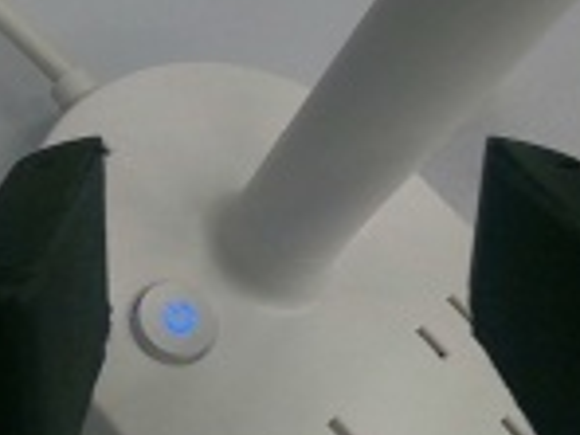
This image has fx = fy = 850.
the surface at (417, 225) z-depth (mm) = 196
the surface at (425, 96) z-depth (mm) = 122
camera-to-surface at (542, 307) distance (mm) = 91
